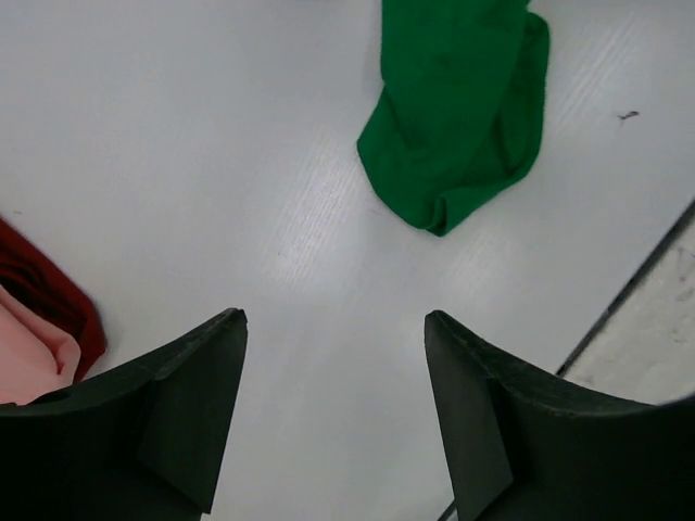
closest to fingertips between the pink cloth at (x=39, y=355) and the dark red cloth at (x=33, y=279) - The pink cloth.
